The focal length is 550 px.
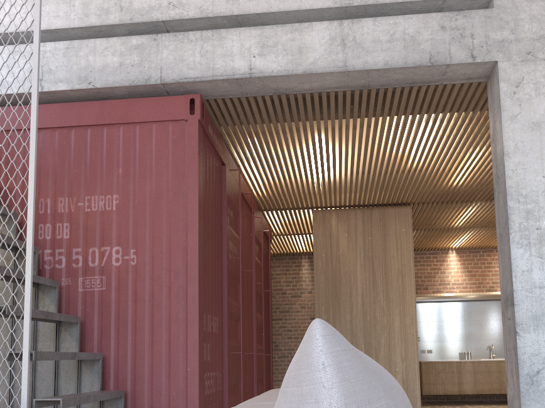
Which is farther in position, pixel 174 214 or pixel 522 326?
pixel 174 214

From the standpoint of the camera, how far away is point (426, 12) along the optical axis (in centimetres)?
490

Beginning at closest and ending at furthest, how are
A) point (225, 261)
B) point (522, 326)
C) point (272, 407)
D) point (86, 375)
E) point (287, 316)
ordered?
point (272, 407) → point (522, 326) → point (86, 375) → point (225, 261) → point (287, 316)

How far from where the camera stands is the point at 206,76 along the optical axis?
480 centimetres

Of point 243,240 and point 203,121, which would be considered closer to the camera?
point 203,121

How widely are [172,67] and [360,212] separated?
14.0 feet

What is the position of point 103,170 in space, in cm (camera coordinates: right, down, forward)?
(-142, -27, 482)

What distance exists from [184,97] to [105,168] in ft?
2.97

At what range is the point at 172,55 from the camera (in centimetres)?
489

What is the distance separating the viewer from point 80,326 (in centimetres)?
448

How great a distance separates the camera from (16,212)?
4.81 meters

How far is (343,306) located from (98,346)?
433 centimetres

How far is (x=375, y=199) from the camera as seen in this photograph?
8.14 metres

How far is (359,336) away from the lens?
781 cm

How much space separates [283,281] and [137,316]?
7891mm

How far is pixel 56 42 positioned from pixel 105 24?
0.45m

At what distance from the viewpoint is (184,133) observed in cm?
483

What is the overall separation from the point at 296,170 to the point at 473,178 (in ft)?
7.75

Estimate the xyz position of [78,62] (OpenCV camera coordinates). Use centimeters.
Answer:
(-163, -117, 498)

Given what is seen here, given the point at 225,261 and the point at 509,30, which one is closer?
the point at 509,30

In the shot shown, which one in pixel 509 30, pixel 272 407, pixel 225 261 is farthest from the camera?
pixel 225 261

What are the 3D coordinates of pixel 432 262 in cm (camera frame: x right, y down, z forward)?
(350, 126, 1188)

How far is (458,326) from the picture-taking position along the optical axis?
36.2ft
